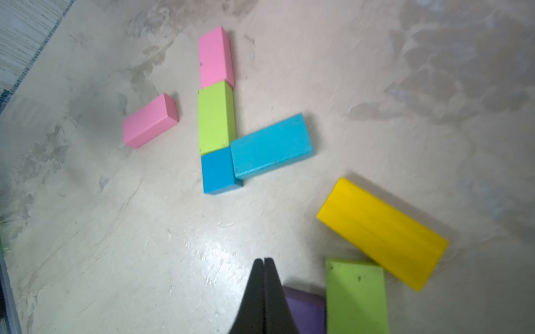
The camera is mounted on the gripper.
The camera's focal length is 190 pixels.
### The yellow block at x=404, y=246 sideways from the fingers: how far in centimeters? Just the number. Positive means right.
7.4

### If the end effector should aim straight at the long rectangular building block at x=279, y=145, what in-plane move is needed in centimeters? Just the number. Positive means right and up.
(1.0, 3.9)

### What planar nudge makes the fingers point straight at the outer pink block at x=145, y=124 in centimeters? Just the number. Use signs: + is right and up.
(-12.4, 3.7)

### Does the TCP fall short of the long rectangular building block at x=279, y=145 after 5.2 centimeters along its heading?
Yep

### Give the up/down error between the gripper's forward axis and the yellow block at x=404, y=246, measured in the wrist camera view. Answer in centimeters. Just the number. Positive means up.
0.6

